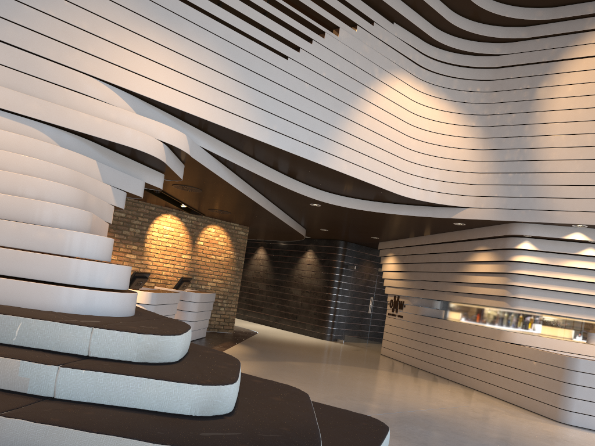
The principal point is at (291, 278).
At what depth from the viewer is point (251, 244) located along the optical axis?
53.8ft

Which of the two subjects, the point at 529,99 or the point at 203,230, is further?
the point at 203,230

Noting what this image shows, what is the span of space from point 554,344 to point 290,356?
4.36m

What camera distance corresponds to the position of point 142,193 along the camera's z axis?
5437 millimetres

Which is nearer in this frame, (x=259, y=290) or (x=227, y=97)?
(x=227, y=97)

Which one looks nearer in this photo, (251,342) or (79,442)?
(79,442)

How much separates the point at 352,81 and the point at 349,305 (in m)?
7.61

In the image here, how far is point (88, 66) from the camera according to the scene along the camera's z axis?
455 cm

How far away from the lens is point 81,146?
462 centimetres

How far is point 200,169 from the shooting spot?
245 inches

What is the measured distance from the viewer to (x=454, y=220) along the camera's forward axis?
8187 mm

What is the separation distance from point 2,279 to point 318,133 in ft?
14.3

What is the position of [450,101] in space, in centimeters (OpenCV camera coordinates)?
(245, -274, 793)

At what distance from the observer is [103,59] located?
15.3 ft

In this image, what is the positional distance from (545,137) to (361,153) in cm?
269

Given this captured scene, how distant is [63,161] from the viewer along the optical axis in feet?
14.2

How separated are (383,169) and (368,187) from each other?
326 millimetres

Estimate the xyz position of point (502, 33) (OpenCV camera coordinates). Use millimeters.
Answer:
(3140, -3634, 7612)

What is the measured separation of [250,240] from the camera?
1649 centimetres

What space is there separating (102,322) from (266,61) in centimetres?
405

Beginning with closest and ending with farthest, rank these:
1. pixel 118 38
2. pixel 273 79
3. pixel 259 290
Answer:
pixel 118 38
pixel 273 79
pixel 259 290

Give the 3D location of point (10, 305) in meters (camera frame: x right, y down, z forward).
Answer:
(-1.71, 0.17, 3.11)

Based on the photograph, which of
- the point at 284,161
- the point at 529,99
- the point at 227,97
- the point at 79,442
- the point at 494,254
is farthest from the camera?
the point at 494,254
